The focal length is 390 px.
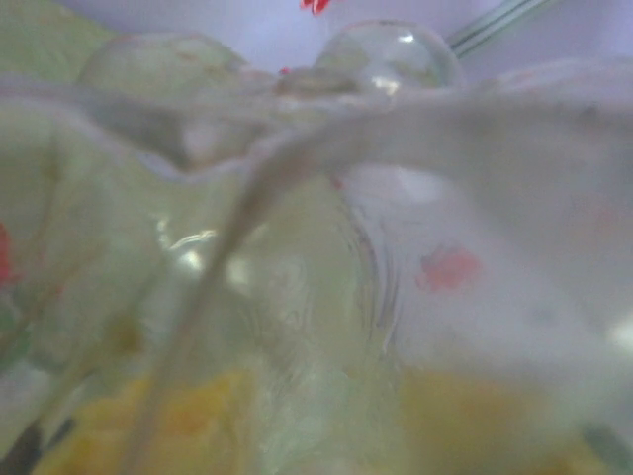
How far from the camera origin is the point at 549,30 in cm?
62.3

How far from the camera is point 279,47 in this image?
0.580 meters

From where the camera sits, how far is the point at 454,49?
27.20 inches

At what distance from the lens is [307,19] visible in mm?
545

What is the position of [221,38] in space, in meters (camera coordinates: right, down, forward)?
(-0.131, -0.272, 0.528)

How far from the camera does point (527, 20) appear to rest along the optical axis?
64.0 centimetres

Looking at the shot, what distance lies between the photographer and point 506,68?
65.5 cm

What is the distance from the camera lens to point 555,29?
2.031ft

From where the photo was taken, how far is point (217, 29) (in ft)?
1.682

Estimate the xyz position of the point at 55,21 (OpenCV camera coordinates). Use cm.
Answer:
(-26.0, -21.5, 38.4)

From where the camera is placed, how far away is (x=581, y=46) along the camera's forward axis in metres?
0.600
